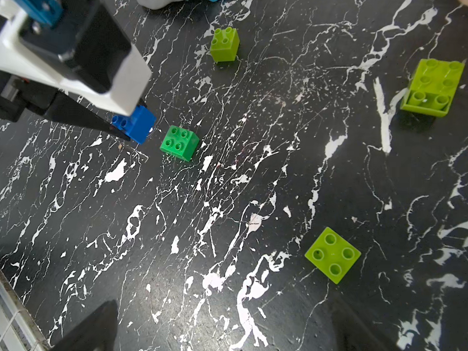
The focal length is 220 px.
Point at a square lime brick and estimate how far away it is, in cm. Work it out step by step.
Pixel: (333, 255)
Opposite edges: (320, 270), (344, 239)
Span in pixels = √((344 - 320)² + (270 - 239)²) = 39 px
Real span ≈ 3.1 cm
Distance from the camera = focal length · real span / span in pixels = 220 · 3.1 / 39 = 17.5 cm
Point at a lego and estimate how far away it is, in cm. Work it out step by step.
Pixel: (428, 98)
Opposite edges: (422, 113), (441, 61)
Span in pixels = √((441 - 422)² + (113 - 61)²) = 55 px
Real span ≈ 4.8 cm
Distance from the camera = focal length · real span / span in pixels = 220 · 4.8 / 55 = 19.2 cm
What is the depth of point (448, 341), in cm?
16.2
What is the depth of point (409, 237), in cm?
18.6
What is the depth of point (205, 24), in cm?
34.5
